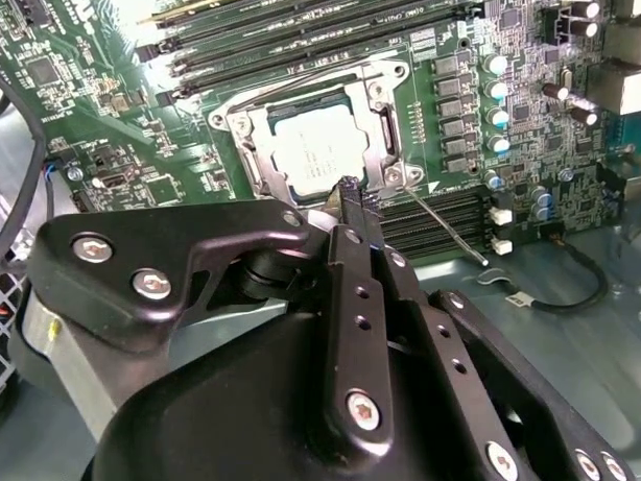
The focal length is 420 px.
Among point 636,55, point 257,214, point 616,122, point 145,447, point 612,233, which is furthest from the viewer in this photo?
point 612,233

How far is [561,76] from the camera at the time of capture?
0.660ft

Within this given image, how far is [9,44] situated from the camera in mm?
192

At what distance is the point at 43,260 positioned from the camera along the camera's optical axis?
67 millimetres

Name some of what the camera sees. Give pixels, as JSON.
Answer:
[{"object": "thin wire lever", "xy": [446, 226]}]

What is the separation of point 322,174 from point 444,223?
76 mm

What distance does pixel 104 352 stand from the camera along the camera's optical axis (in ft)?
0.222

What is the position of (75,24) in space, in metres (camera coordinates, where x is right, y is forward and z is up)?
(-0.113, 0.188, 0.100)

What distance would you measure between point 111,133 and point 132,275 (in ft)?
0.576

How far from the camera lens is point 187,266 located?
78 millimetres

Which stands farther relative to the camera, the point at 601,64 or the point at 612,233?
the point at 612,233

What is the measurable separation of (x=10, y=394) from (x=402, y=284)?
269 millimetres

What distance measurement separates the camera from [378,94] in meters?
0.200

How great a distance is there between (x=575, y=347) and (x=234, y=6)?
0.719ft

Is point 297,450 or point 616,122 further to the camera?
point 616,122

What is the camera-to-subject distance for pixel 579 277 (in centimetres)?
22.0

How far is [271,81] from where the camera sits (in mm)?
200

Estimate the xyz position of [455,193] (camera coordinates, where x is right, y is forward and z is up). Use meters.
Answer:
(0.076, 0.233, 0.026)
